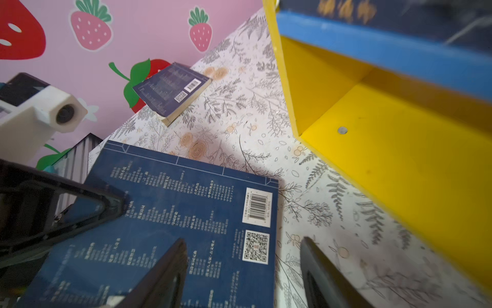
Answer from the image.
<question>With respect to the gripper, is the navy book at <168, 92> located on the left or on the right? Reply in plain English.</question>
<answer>The side of the gripper that the navy book at <168, 92> is on is the left.</answer>
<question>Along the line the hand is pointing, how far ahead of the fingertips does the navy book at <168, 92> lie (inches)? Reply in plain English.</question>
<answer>Moving straight along its axis, the tool tip reaches the level of the navy book at <168, 92> after 13.6in.</answer>
